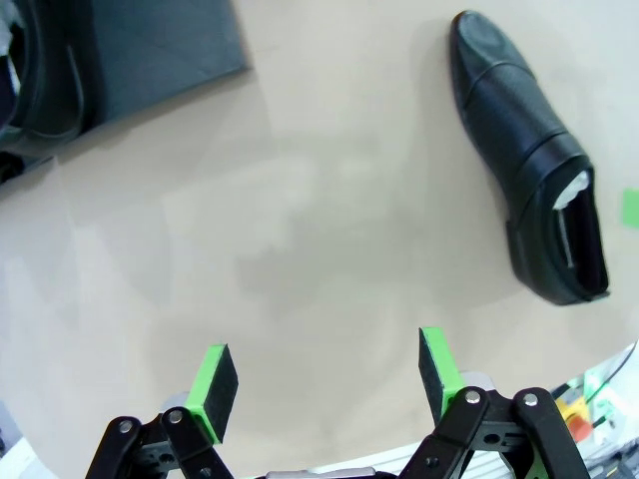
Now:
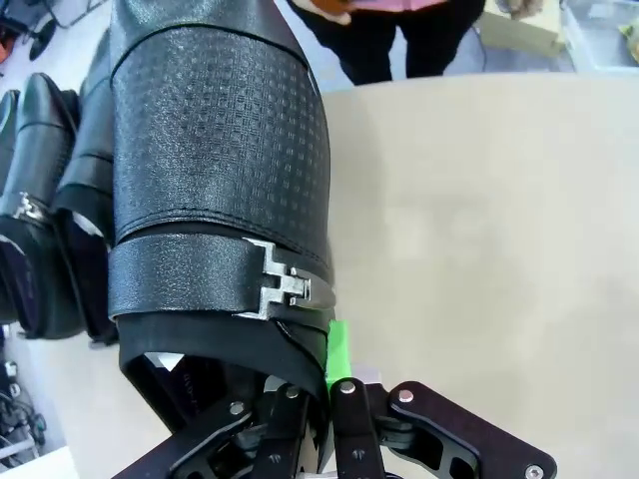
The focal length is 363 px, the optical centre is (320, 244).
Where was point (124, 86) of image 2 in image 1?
moved
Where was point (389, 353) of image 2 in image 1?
[324, 141]
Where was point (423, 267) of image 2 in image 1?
[343, 49]
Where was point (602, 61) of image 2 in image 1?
out of view
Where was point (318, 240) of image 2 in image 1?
moved
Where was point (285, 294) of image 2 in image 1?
moved
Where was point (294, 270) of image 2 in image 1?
moved
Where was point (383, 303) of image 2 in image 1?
[308, 89]
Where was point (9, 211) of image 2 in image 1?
out of view
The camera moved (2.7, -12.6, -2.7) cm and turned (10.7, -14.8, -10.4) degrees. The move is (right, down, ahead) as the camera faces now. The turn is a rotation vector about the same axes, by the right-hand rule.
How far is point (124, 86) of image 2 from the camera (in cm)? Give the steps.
Same point in image 1: it moved, so can't triangulate
Estimated depth ≈ 11.0 cm
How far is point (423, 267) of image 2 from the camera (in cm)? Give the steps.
Same point in image 1: (343, 49)
Lens distortion: too large to triangulate
Estimated depth ≈ 32.5 cm
